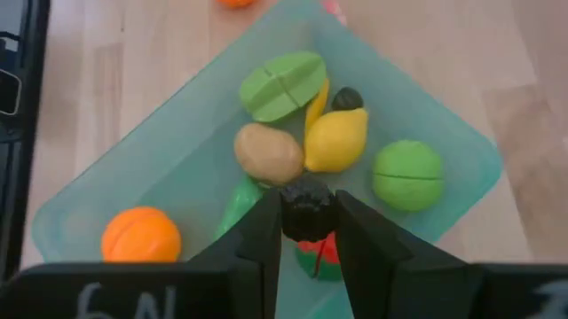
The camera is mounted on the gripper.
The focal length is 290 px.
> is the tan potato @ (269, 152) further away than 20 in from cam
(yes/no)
No
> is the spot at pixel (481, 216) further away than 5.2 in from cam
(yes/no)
Yes
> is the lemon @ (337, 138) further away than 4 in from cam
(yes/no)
Yes
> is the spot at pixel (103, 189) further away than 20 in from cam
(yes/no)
No
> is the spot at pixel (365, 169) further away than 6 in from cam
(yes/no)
Yes
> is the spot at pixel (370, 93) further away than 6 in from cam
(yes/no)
Yes
